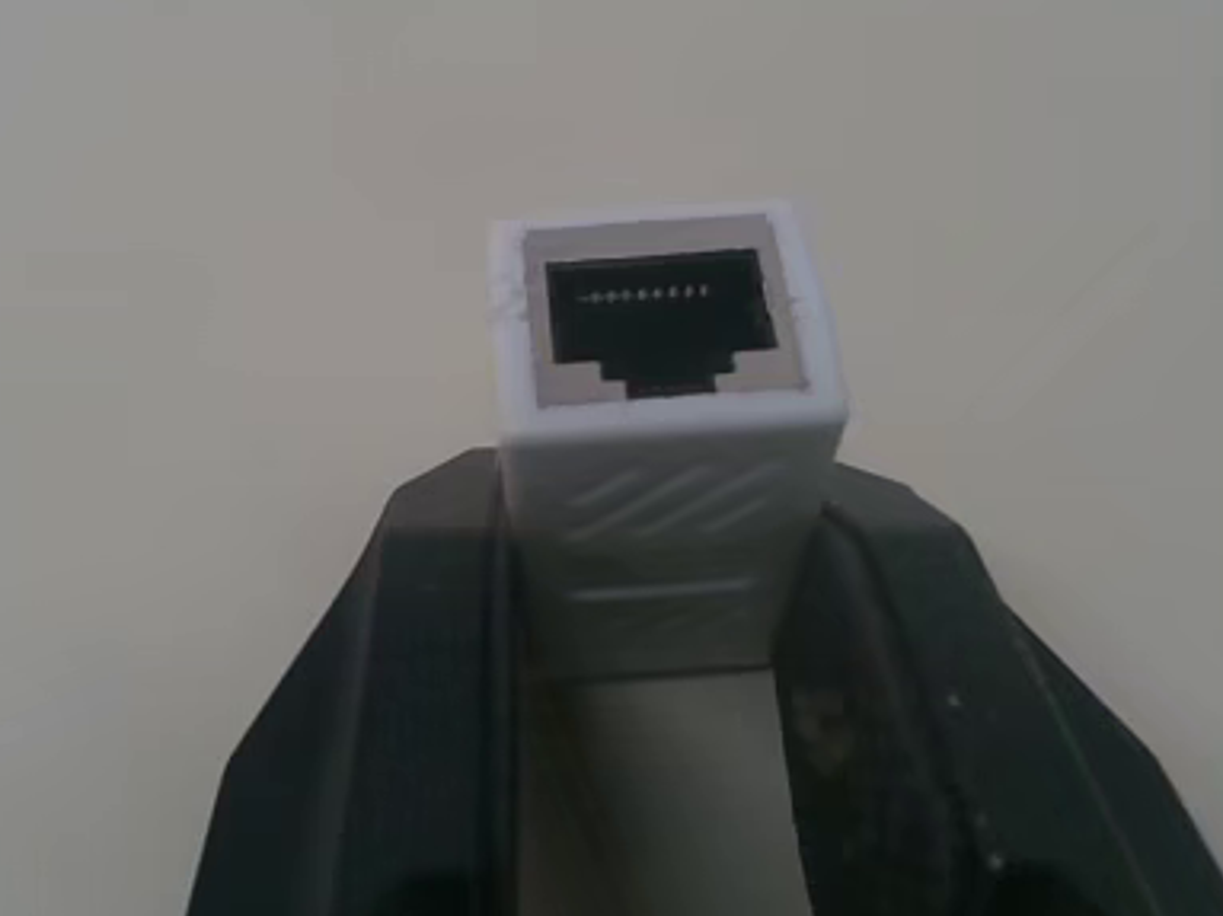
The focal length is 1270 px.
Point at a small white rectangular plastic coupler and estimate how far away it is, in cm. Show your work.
Position in the image: (659, 509)
Edges: (501, 452), (842, 429)
Size in pixels = √((842 − 501)² + (452 − 429)²) = 342 px
Actual size ≈ 2.0 cm
Depth = focal length × actual size / size in pixels = 1270 × 2.0 / 342 = 7.4 cm
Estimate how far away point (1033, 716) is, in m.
0.063
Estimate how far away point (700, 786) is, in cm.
9.0
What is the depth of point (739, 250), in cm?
8.0
